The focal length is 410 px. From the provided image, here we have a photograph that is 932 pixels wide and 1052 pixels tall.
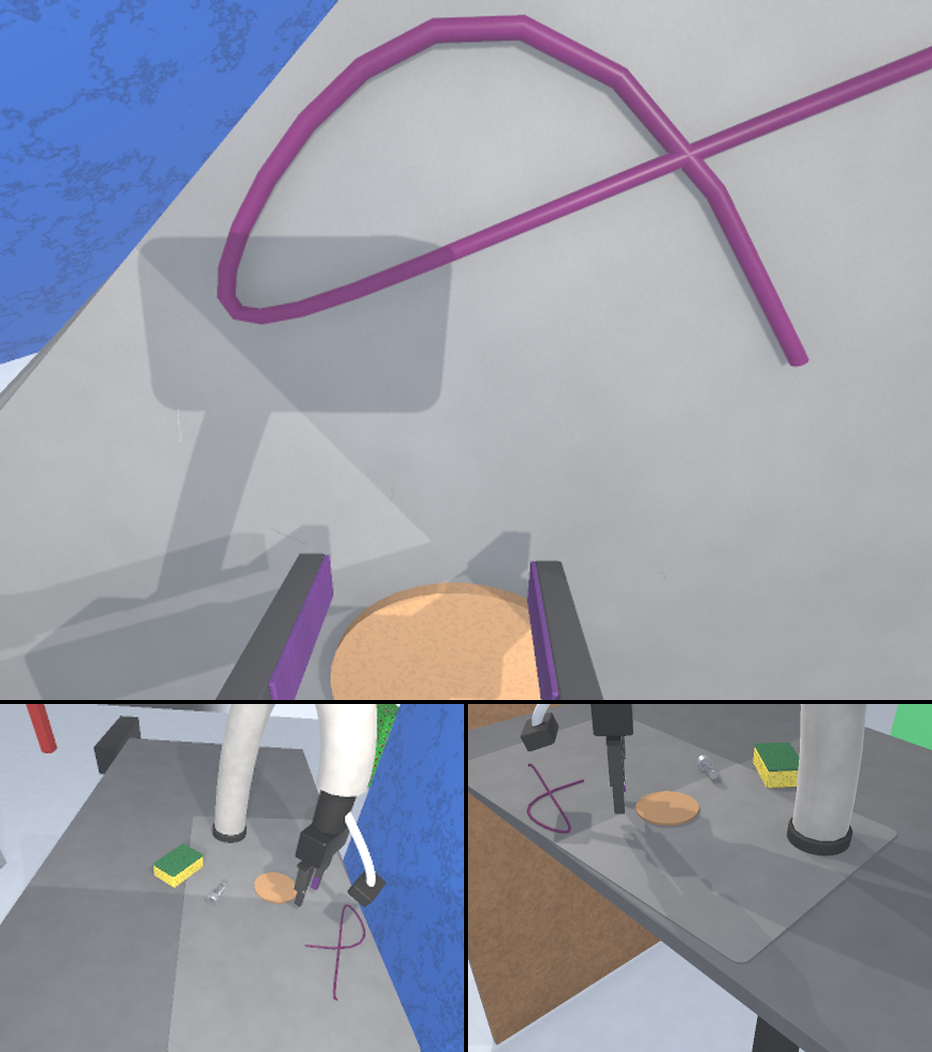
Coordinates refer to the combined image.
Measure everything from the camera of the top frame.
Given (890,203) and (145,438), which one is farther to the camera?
(145,438)

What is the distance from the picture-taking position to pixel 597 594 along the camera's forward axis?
0.461 ft

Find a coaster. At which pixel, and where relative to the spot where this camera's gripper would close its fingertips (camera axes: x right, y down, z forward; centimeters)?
(439, 646), offset (0.1, 4.0, 2.9)

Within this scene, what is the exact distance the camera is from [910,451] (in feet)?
0.39

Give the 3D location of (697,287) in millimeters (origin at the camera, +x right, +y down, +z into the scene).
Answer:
(60, -16, 107)

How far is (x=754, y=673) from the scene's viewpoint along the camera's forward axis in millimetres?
150

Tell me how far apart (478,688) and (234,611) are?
0.09 metres

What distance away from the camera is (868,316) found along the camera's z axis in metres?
0.11

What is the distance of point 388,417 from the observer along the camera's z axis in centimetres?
12.1

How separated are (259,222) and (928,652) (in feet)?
0.85

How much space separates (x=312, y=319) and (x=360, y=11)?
72 mm

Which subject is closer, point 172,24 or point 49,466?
point 49,466

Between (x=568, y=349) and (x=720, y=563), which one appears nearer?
(x=568, y=349)

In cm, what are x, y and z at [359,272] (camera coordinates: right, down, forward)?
(-2.8, -2.0, 10.8)

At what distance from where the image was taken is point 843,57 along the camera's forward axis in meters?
0.09

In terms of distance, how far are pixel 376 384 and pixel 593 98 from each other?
0.295 ft

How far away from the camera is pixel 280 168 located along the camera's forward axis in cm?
9.7

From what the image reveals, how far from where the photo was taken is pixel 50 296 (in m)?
0.77
